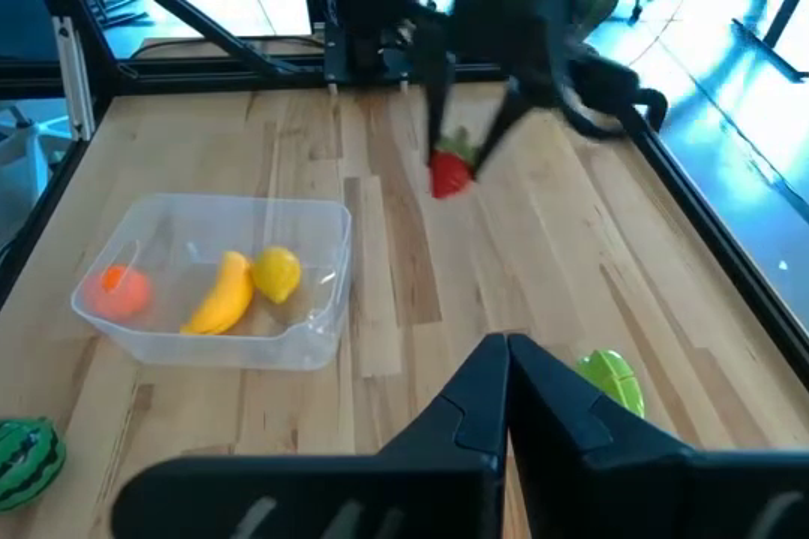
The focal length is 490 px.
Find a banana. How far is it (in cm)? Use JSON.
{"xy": [220, 312], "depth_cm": 42.8}
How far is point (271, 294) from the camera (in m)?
0.452
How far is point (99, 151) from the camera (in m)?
0.589
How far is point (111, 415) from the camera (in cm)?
38.4
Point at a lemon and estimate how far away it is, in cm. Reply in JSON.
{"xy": [277, 270], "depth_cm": 44.9}
